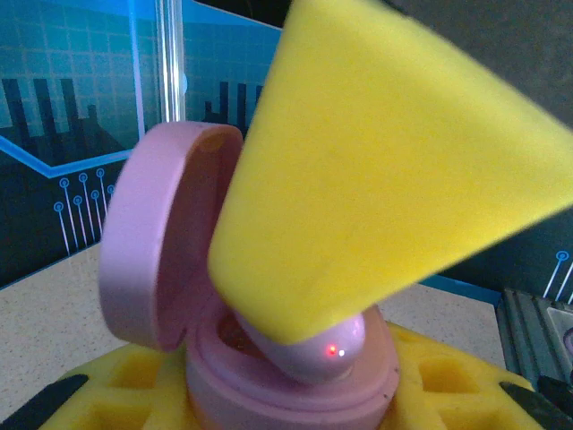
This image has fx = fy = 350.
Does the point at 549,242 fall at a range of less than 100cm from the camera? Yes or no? yes
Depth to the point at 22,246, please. ~56.7cm
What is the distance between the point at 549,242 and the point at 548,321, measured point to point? ~12.8cm
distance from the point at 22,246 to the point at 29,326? ~17.1cm
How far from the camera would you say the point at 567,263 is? ~57.3cm
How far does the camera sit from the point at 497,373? ~6.2cm
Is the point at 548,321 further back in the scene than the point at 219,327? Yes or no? yes
